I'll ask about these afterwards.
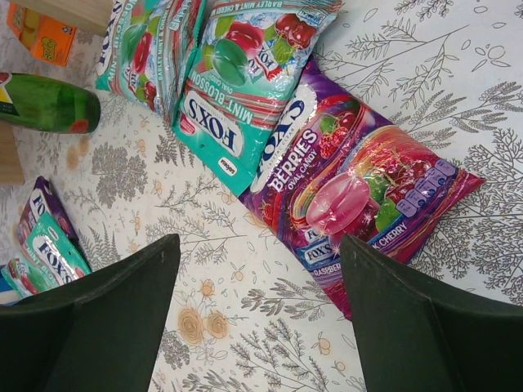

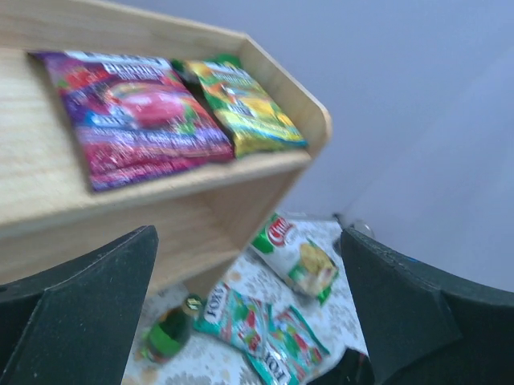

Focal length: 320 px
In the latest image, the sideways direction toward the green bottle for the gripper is left.
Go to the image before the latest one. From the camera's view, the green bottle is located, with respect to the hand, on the left.
